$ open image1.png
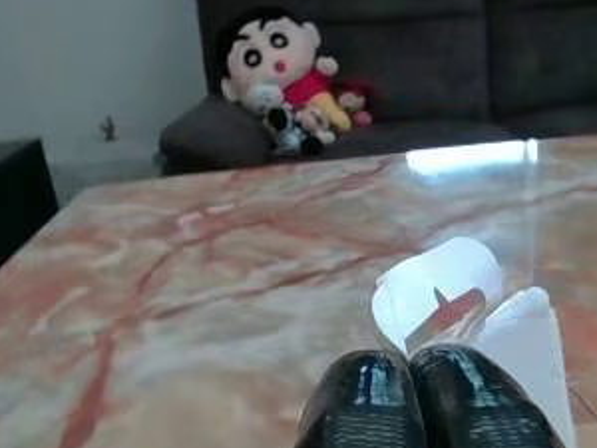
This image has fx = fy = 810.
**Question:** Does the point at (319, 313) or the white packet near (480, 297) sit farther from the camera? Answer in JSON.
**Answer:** {"value": "point at (319, 313)"}

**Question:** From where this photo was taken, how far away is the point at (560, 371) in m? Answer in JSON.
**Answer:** {"value_m": 0.15}

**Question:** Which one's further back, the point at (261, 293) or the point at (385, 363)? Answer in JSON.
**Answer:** {"value": "point at (261, 293)"}

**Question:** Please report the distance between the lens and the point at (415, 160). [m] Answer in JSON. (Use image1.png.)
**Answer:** {"value_m": 0.86}

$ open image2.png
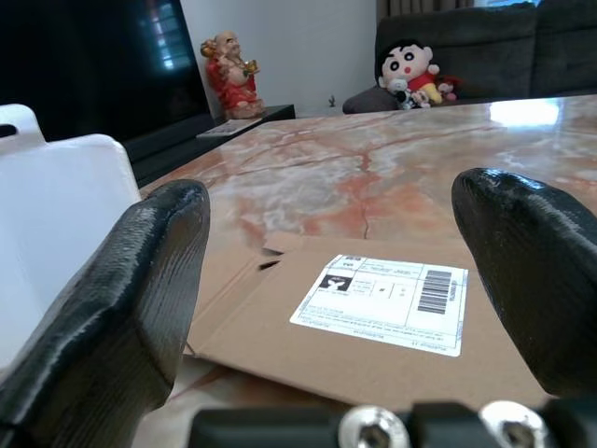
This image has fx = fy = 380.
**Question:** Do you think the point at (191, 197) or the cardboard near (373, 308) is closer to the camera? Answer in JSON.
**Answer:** {"value": "point at (191, 197)"}

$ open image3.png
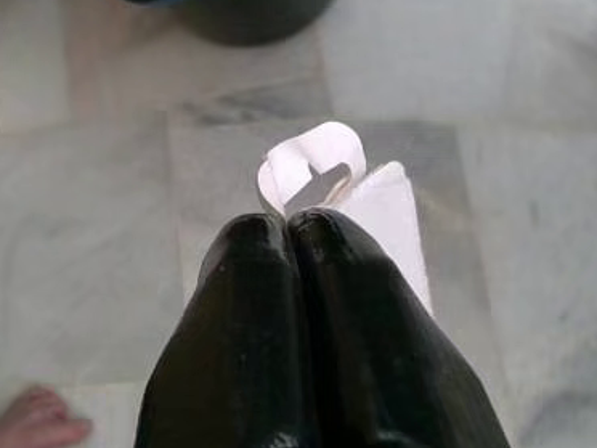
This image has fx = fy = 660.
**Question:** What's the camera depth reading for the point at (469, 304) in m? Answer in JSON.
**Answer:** {"value_m": 0.70}

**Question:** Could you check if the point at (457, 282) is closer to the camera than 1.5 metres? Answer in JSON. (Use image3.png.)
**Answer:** {"value": true}

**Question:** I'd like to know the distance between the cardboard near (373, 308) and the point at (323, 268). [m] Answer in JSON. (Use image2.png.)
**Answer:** {"value_m": 0.06}

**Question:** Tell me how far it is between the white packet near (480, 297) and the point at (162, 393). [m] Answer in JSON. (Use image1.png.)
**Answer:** {"value_m": 0.35}

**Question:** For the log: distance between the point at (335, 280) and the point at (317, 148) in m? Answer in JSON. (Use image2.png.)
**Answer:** {"value_m": 0.41}

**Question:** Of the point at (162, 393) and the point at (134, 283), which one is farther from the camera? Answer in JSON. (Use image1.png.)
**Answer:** {"value": "point at (134, 283)"}

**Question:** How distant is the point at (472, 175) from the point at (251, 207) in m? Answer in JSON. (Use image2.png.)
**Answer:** {"value_m": 0.39}

